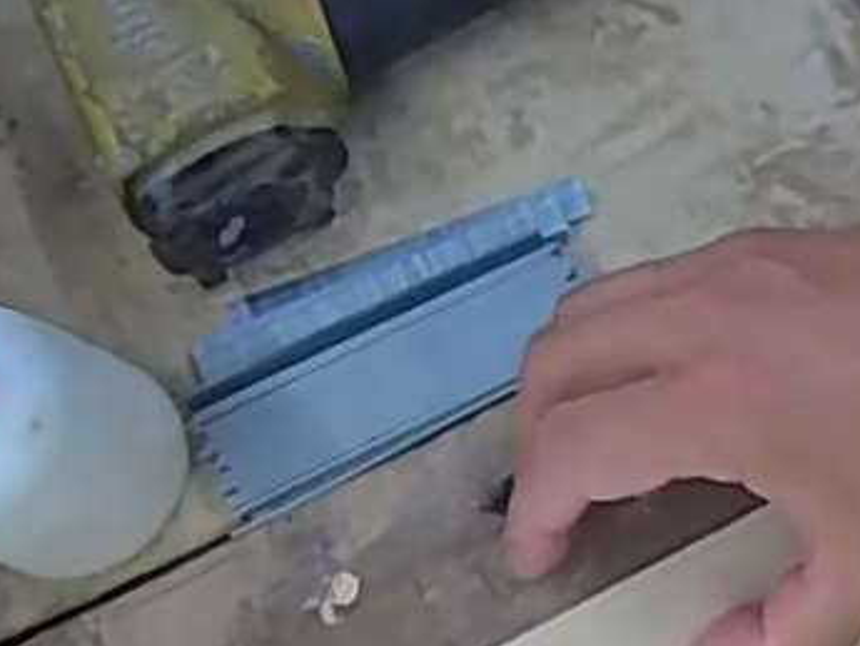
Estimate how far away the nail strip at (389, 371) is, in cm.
41.3
